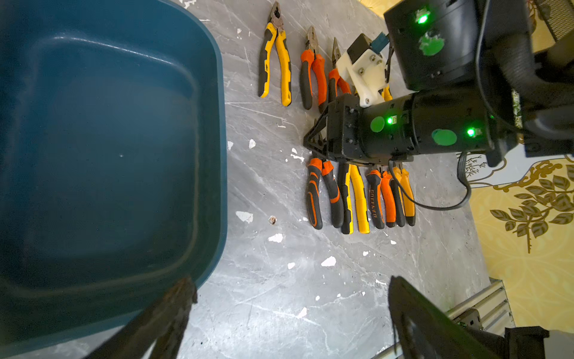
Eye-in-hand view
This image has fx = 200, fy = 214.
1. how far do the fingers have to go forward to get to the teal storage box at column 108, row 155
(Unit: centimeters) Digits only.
11.1
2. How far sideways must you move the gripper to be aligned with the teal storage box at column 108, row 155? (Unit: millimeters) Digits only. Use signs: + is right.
-167
